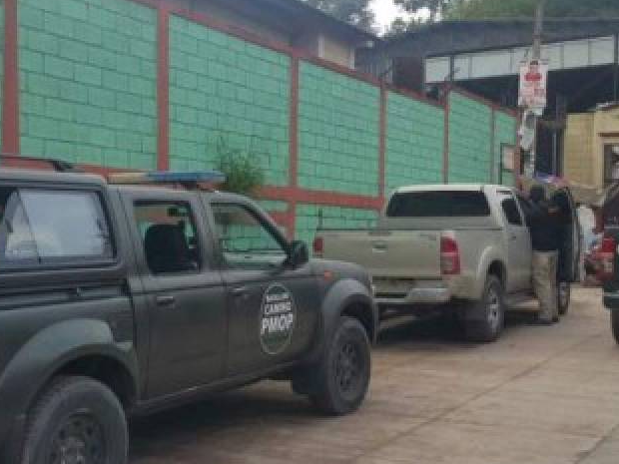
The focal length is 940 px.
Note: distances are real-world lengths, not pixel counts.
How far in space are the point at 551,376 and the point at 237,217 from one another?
157 inches

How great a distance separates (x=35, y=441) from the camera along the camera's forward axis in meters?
4.32

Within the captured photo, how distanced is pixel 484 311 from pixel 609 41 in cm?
2305

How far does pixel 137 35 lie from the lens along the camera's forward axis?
10498mm

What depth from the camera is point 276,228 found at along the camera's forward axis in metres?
6.62

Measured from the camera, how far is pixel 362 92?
1530cm

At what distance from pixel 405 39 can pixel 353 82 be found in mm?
21705

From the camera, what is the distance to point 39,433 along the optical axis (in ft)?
14.2

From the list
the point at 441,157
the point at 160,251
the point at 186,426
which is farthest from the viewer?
the point at 441,157

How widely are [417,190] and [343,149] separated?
2.82 meters

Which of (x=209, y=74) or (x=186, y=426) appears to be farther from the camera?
(x=209, y=74)

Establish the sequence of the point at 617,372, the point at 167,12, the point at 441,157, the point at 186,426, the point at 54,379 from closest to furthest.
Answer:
the point at 54,379, the point at 186,426, the point at 617,372, the point at 167,12, the point at 441,157

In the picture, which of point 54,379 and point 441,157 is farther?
point 441,157

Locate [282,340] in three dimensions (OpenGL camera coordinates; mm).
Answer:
(-187, -743, -6375)

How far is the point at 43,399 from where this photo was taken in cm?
445

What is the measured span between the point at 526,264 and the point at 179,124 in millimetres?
4919

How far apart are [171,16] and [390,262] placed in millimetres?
3872

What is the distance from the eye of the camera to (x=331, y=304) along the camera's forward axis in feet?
22.6

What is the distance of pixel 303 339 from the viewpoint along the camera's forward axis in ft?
21.8

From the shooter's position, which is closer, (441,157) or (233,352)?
(233,352)

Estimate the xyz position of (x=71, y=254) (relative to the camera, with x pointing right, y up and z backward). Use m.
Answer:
(-1.22, -0.12, -4.79)

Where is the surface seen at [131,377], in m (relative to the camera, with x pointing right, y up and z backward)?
(-0.95, -0.78, -4.99)

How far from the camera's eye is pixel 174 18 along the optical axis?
11119 millimetres
